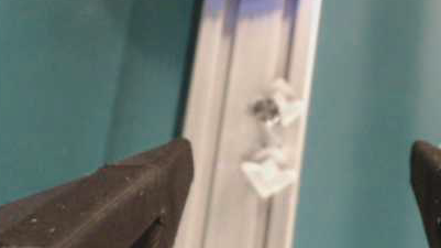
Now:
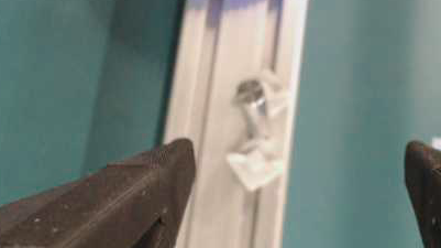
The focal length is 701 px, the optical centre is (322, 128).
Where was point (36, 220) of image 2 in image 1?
on the gripper
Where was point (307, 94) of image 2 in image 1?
[319, 100]
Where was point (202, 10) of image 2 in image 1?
[219, 19]
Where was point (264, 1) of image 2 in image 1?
[279, 10]
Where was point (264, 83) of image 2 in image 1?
[278, 92]
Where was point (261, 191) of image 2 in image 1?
[273, 199]
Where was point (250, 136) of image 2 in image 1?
[263, 144]
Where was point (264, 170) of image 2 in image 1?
[277, 178]
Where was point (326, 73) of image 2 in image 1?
[338, 80]
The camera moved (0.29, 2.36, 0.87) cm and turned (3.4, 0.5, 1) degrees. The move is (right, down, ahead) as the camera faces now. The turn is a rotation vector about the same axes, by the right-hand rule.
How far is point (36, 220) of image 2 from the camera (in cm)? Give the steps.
In image 1: it moves with the camera, so can't triangulate
Depth: about 10.5 cm
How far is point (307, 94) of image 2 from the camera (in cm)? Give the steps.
In image 1: (319, 100)
Lens distortion: small
Without the rotation = (319, 100) rotated by (-3.4, -0.5, -1) degrees = (313, 142)
Shift in y = 142 - 94 = 48 px
Pixels from centre = 142 - 128 = 14 px
Depth = (focal length * move down - pixels from centre * move ahead) / shift = (701 * 2.36 - 14 * 0.87) / 48 = (1654.36 - 12.18) / 48 = 1642.18 / 48 = 34.2 cm
